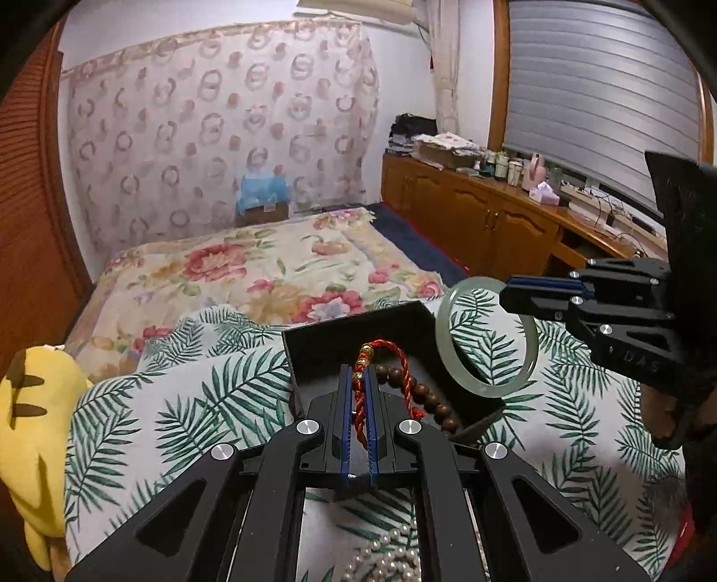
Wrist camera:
Input: Please estimate how far the point at 125,338 lies from the point at 147,387. [mm]
Output: Looks like 588 mm.
Input: How far back from the lens is the point at 147,387 in mm?
Output: That's 211 mm.
Input: How far is it from the point at 365,227 over to the point at 499,239 in mm?
Output: Estimated: 722 mm.
Input: Quick check: how far is the point at 536,102 from the point at 527,161 in mm?
Output: My estimate is 454 mm.
